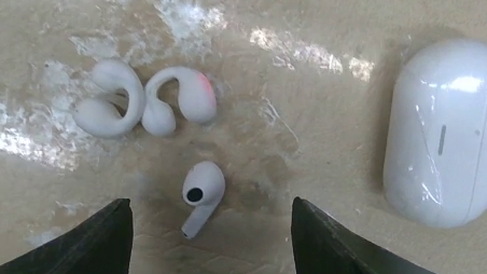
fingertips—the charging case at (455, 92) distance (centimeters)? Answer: 9.0 cm
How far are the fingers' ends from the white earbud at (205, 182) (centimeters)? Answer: 1.0 cm
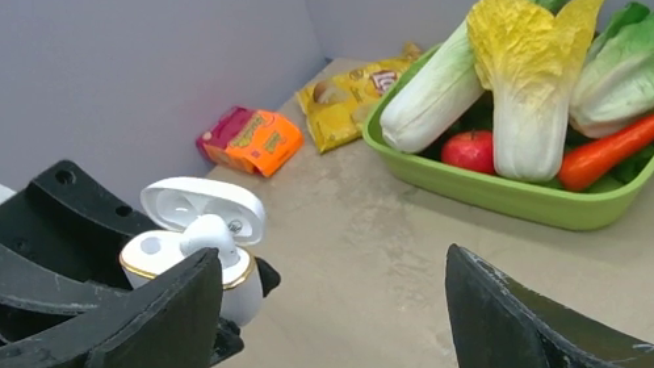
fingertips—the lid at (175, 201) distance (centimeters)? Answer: 7.5 cm
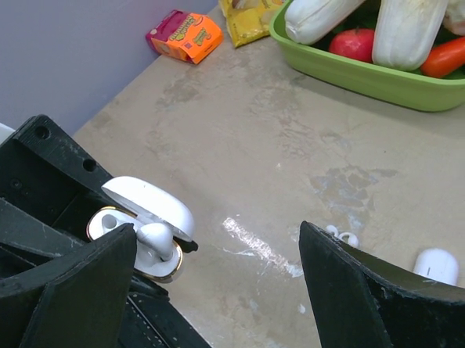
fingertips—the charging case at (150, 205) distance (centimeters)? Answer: 3.4 cm
